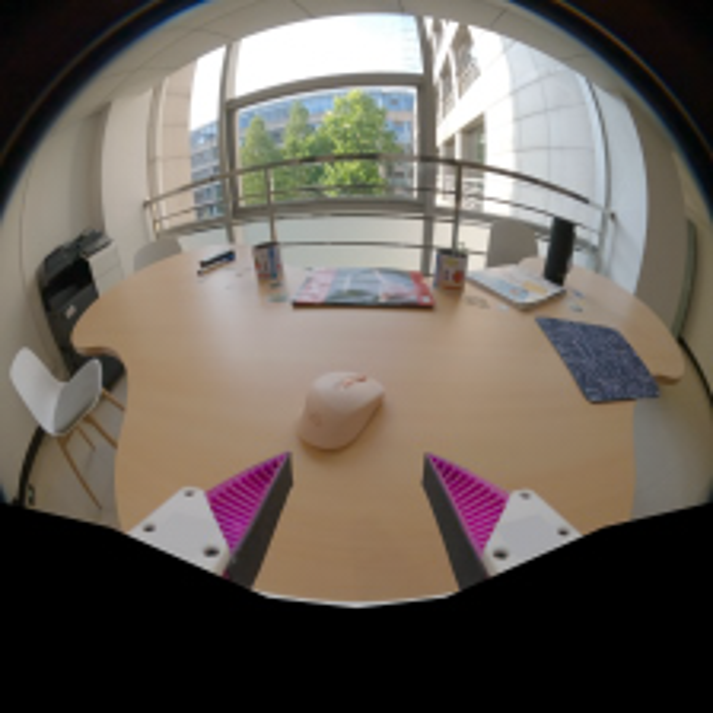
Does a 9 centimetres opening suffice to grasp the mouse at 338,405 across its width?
yes
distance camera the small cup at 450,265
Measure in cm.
54.1 centimetres
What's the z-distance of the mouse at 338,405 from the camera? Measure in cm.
28.0 centimetres
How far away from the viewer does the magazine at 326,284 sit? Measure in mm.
602 millimetres
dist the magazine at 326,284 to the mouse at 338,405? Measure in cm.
38.7 centimetres
